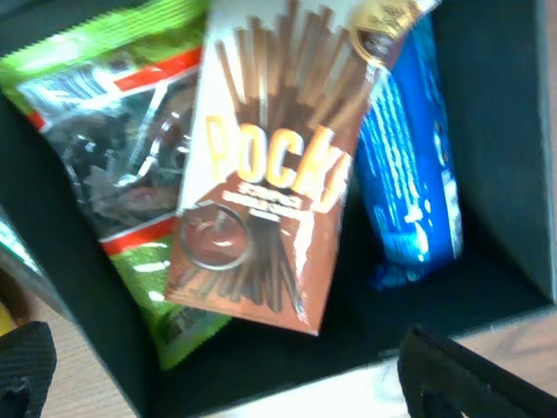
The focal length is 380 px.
Q1. gripper axis vs the Pocky box at (x=298, y=57): inside 5 cm?
A1. no

Q2. What's the forward offset of the Pocky box at (x=298, y=57) from the fingertips along the tool axis? No need to be exact. Tell me briefly.
A2. 7 cm ahead.

